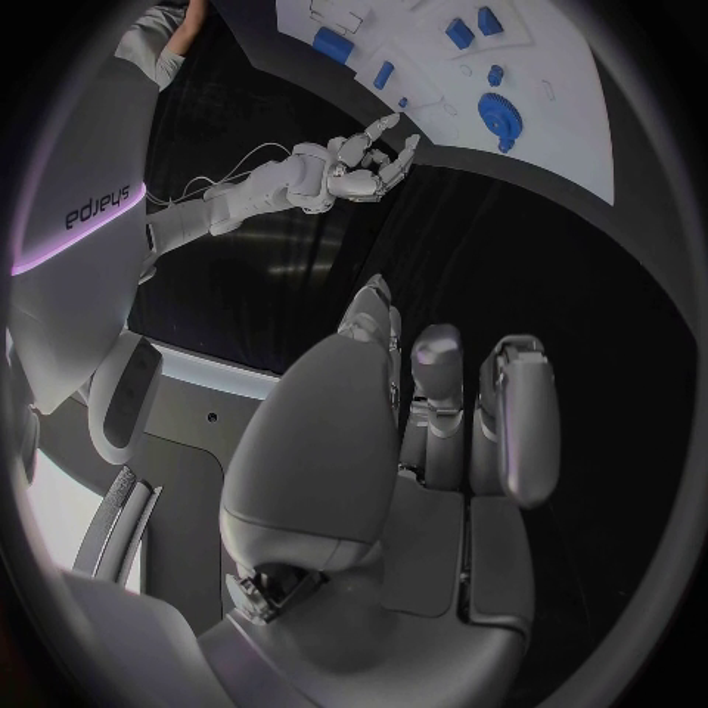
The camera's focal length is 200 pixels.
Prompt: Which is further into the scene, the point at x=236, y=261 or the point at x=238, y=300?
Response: The point at x=238, y=300

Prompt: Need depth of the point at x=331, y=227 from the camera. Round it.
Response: Approx. 0.80 m

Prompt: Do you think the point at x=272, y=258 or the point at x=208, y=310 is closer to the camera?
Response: The point at x=272, y=258

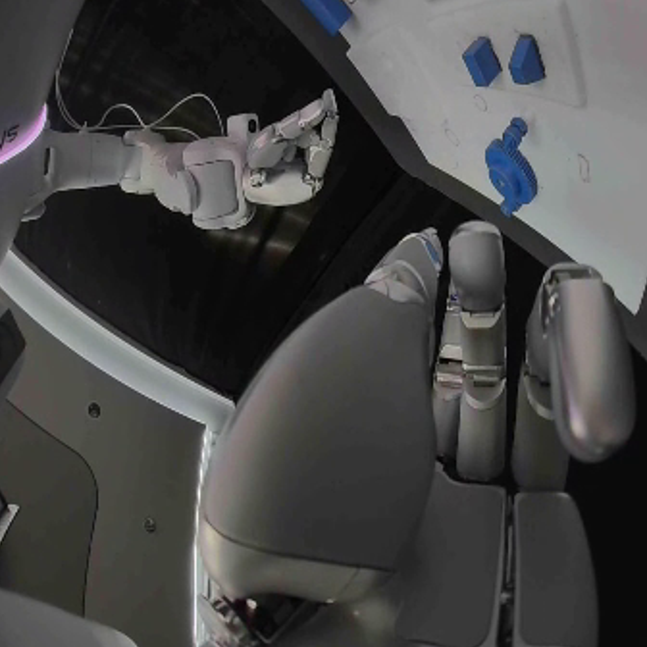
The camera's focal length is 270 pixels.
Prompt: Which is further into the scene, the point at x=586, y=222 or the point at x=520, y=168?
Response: The point at x=520, y=168

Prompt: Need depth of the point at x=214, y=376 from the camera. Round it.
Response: Approx. 1.42 m

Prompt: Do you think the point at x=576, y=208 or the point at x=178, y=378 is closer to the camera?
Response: The point at x=576, y=208

